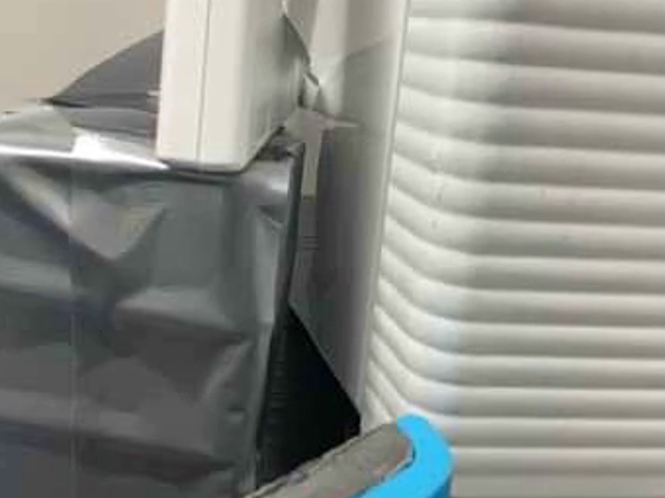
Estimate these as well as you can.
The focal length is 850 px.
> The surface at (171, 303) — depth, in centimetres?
Depth: 20.1 cm.
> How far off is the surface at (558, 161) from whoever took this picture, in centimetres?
Looks like 17.7 cm.
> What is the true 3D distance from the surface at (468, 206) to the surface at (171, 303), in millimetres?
That's roughly 73 mm.
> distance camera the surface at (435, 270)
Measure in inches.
Estimated at 7.2 in.
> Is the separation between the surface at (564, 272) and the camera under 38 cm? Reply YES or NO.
YES
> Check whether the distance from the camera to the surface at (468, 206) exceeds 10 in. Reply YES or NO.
NO
